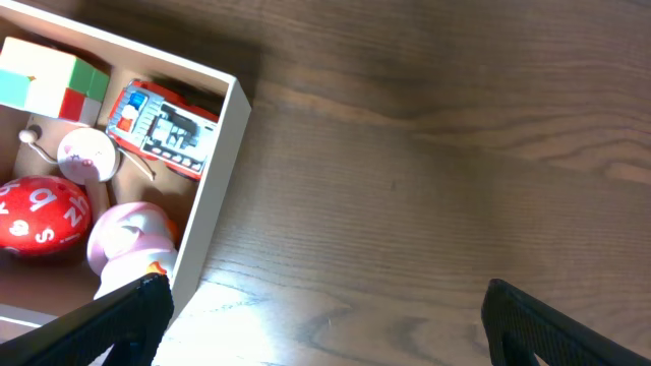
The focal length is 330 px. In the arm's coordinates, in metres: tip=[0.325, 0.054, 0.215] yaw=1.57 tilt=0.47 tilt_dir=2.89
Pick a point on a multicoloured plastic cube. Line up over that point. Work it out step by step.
Multicoloured plastic cube: at (53, 85)
Spot straight below the gripper: (294, 224)
Error right in the image ≈ -0.182 m
Error up in the image ≈ 0.110 m
Image right, in the arm's axes = (cos(yaw), sin(yaw)) = (cos(1.57), sin(1.57)) = (0.001, 1.000)
Image up, in the arm's axes = (-sin(yaw), cos(yaw)) = (-1.000, 0.001)
Move = error right × image right + error up × image up = -0.182 × (0.001, 1.000) + 0.110 × (-1.000, 0.001) = (-0.110, -0.182) m
New position = tip + move = (0.325, 0.054) + (-0.110, -0.182) = (0.215, -0.128) m
Length of the move = √((-0.110)² + (-0.182)²) = 0.213 m
Lined up already (within 0.02 m)? 0.213 ≥ 0.02, so no
